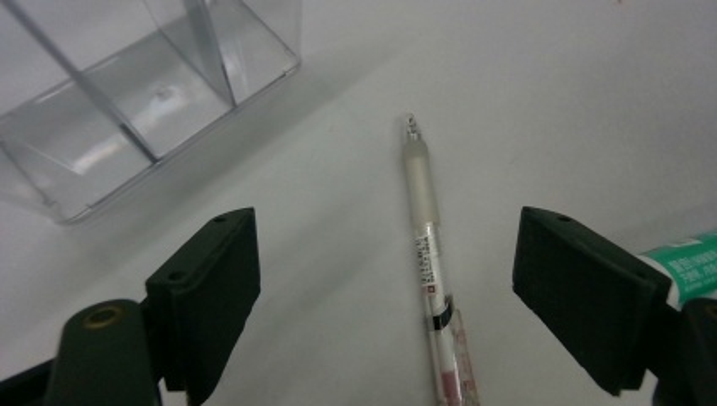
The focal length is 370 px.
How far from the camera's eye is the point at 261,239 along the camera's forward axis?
15.6 cm

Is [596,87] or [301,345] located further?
[596,87]

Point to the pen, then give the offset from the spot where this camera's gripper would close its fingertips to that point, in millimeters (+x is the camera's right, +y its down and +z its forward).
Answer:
(426,261), offset (20, 18, 45)

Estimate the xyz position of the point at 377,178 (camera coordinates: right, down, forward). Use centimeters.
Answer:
(0.9, -1.2, 17.2)

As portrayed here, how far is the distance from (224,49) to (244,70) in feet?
0.052

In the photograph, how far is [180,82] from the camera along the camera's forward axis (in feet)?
0.564

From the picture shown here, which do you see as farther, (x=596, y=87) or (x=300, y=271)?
(x=596, y=87)

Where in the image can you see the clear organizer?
(127, 93)

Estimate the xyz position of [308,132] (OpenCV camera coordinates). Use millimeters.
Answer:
(-24, -33, 174)

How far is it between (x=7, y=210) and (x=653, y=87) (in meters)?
0.328

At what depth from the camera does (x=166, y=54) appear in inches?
6.91

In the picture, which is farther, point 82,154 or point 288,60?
point 288,60

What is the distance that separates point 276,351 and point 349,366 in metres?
0.029

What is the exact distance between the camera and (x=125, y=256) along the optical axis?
0.480ft

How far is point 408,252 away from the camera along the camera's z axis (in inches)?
6.43

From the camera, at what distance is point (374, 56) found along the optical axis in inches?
7.59

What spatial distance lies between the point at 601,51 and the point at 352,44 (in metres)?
0.149

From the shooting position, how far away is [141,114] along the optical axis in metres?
0.165

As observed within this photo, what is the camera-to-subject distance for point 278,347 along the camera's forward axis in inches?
5.67
